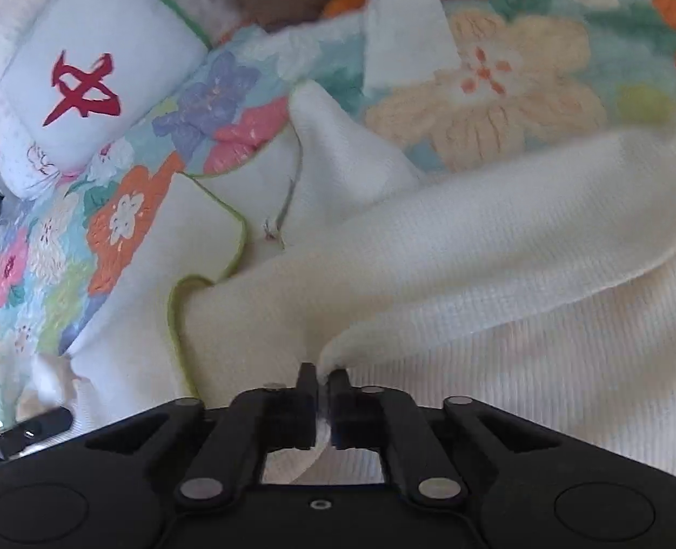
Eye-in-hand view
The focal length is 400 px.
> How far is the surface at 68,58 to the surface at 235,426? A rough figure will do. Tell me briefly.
It's about 539 mm.
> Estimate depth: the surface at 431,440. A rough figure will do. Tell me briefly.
That's 72 mm.
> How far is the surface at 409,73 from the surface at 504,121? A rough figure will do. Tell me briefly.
About 86 mm.
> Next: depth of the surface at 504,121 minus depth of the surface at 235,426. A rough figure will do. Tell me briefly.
Estimated 127 mm.
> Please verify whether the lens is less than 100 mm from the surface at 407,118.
no
